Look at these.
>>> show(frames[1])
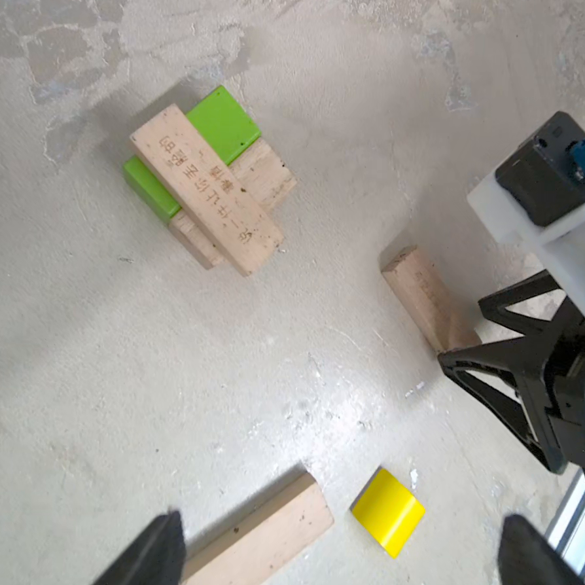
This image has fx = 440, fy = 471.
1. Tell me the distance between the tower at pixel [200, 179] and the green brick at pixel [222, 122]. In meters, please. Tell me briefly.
Just about 0.035 metres.
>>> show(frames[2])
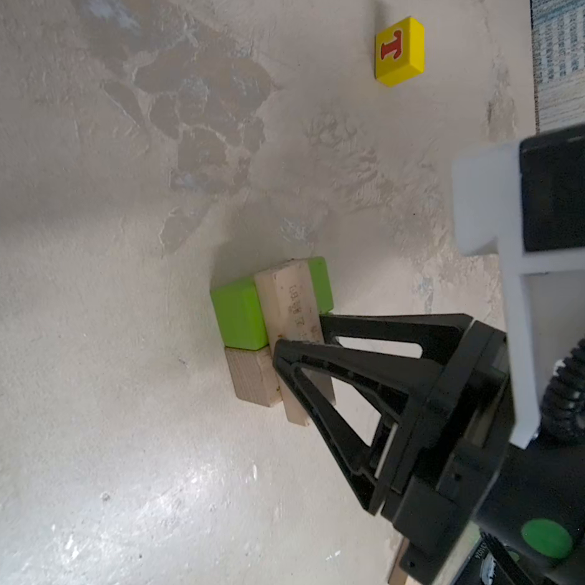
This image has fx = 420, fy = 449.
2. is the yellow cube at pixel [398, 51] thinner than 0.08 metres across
yep
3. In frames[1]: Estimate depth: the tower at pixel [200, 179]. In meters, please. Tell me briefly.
About 0.194 metres from the camera.
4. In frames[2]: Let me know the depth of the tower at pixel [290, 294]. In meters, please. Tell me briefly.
About 0.200 metres from the camera.
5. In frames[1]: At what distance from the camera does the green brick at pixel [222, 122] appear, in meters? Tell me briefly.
Maybe 0.215 metres.
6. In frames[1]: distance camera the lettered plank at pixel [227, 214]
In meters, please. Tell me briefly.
Around 0.198 metres.
